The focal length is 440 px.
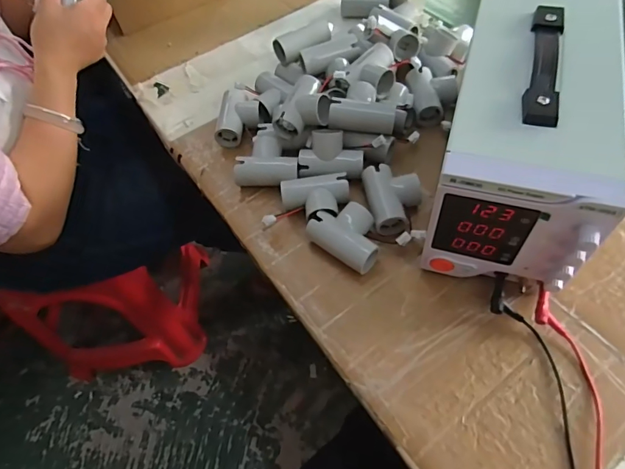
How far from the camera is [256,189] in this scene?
1.727 feet

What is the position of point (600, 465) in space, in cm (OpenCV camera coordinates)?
(22.1, 17.7, 33.7)

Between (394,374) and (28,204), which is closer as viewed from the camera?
(394,374)

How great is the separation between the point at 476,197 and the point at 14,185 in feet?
1.663

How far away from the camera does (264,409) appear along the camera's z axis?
3.624ft

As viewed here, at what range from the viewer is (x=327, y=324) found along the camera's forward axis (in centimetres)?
42.3

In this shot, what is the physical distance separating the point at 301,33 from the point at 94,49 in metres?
0.274

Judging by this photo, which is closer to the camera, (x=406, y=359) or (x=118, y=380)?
(x=406, y=359)

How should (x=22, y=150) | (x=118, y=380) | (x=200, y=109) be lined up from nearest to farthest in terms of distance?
(x=22, y=150)
(x=200, y=109)
(x=118, y=380)

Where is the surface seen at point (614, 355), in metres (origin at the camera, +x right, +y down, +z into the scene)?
(0.263, 0.105, 0.384)

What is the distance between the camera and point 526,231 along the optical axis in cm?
34.5

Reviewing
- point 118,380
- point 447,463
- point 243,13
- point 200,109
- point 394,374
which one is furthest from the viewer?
point 118,380

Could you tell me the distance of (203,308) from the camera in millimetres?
1345

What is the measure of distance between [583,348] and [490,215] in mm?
159

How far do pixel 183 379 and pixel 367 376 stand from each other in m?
0.902

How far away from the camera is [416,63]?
1.801ft

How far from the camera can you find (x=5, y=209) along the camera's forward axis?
1.678ft

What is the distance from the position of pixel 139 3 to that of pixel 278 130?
1.379ft

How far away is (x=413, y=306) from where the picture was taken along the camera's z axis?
0.425m

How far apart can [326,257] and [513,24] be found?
0.280m

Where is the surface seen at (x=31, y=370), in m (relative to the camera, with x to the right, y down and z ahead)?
(-0.769, 0.373, 1.207)

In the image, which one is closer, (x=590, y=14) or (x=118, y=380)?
(x=590, y=14)

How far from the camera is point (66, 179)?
577 millimetres
